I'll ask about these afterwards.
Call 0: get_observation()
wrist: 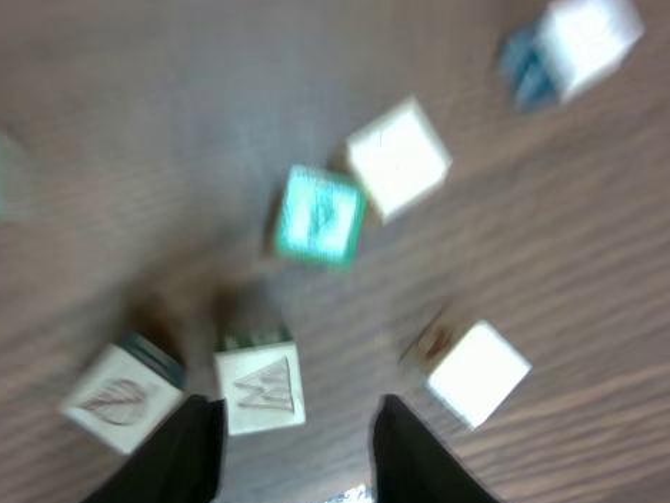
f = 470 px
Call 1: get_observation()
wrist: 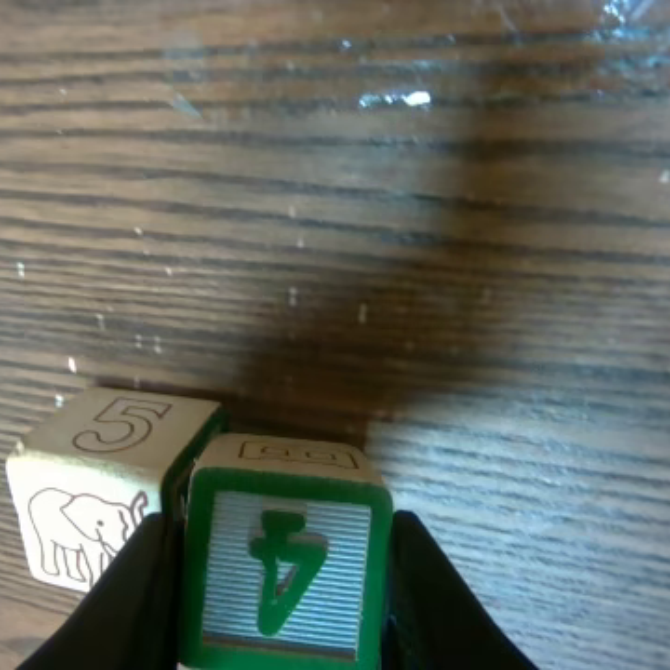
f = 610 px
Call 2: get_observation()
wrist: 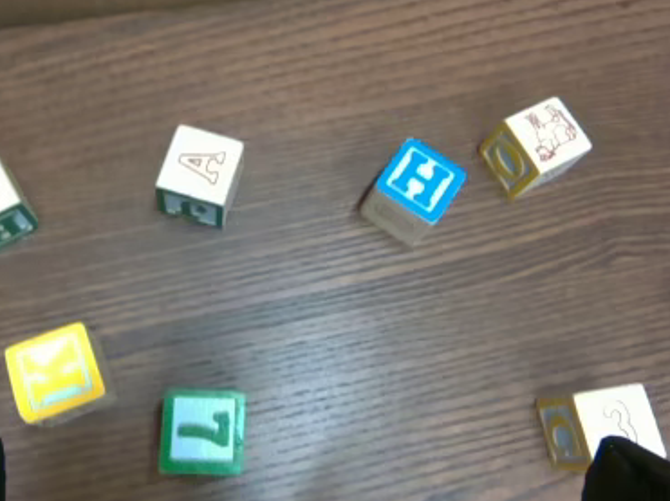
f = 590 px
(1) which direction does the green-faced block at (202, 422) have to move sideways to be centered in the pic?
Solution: right
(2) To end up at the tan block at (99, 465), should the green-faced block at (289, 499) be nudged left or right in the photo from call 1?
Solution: left
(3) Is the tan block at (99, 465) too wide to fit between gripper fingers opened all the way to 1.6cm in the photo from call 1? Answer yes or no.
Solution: yes
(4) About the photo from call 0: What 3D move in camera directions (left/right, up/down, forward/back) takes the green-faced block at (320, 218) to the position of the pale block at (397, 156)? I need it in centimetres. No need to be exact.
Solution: right 3cm; up 2cm; forward 0cm
